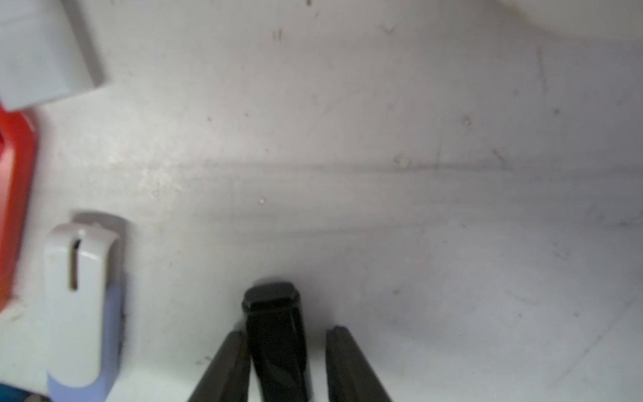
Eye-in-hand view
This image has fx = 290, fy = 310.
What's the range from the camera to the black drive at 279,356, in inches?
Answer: 3.5 in
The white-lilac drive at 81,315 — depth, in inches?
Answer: 3.0 in
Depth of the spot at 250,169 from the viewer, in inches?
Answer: 3.1 in
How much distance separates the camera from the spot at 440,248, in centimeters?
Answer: 9.7 cm
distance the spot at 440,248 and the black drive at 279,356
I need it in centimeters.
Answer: 5.9 cm
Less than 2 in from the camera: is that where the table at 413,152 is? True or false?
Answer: false
